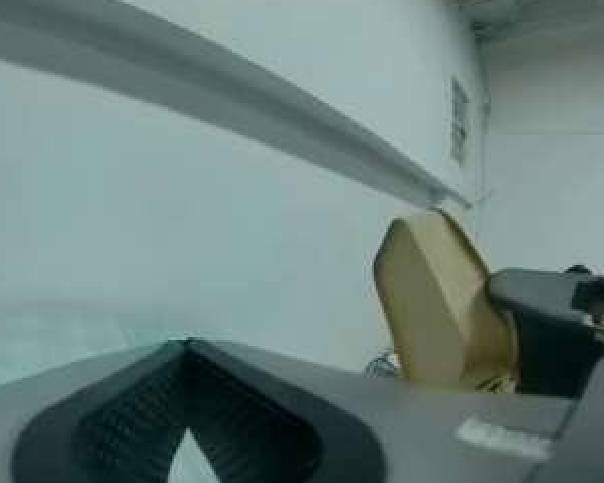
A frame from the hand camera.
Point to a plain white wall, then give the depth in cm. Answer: x=25, y=148, 47.3 centimeters
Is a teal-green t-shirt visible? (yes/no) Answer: No
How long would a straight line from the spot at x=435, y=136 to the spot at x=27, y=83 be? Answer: 196.8 centimeters
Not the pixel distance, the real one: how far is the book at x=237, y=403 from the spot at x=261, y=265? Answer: Not visible
